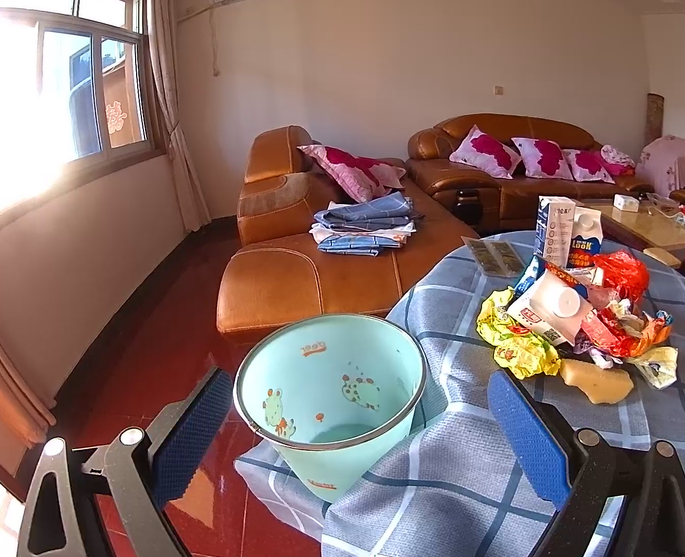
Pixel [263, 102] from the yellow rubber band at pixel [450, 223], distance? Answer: I'd need a view that shows the yellow rubber band, and this one doesn't.
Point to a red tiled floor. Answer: [193, 511]
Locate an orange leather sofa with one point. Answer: [306, 262]
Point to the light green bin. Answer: [333, 401]
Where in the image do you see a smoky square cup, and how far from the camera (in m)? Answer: I can't tell, because I don't see any smoky square cup.
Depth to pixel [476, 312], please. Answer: ~0.392 m
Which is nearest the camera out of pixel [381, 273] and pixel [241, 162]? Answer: Pixel [381, 273]
